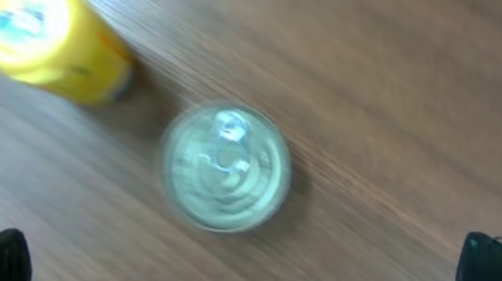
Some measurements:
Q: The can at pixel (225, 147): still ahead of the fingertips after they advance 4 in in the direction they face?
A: yes
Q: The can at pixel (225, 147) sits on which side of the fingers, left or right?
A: left
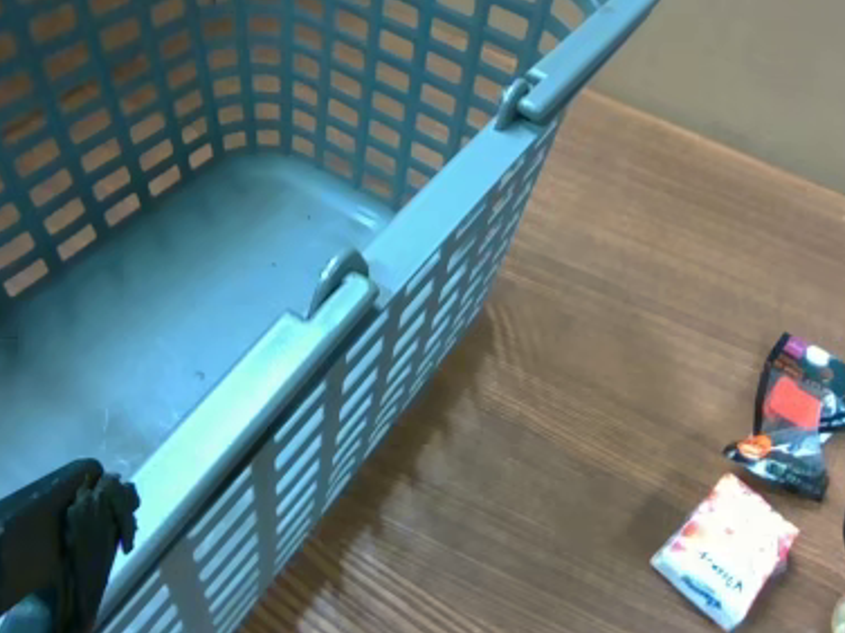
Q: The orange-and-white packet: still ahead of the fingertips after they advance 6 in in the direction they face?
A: yes
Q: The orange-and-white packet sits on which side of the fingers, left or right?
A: right
